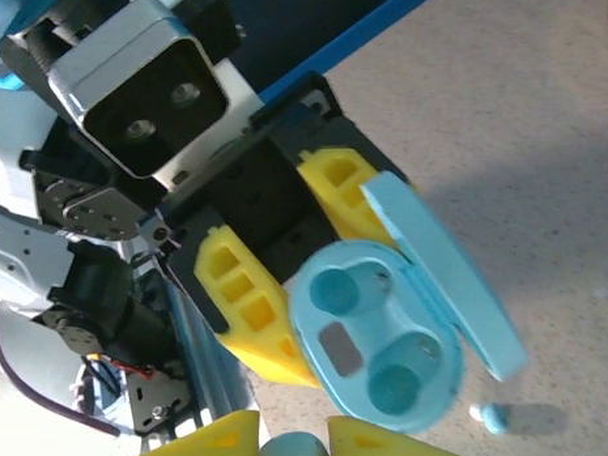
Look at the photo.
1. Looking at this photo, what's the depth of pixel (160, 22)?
Approx. 15.4cm.
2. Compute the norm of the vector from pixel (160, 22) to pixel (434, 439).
Approx. 33.8cm.
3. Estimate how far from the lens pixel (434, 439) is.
Approx. 37.2cm.
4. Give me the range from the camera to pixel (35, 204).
Approx. 30.3cm.
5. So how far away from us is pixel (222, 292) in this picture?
Approx. 17.2cm.
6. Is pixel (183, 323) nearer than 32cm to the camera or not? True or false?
False.
